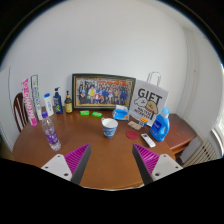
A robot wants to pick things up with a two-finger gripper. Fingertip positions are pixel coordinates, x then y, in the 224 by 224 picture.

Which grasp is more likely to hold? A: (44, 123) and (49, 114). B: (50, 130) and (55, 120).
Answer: A

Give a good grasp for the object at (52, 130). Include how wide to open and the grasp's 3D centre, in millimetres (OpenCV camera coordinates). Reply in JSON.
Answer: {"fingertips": [[41, 119], [49, 116]], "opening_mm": 50, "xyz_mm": [-312, 32, 315]}

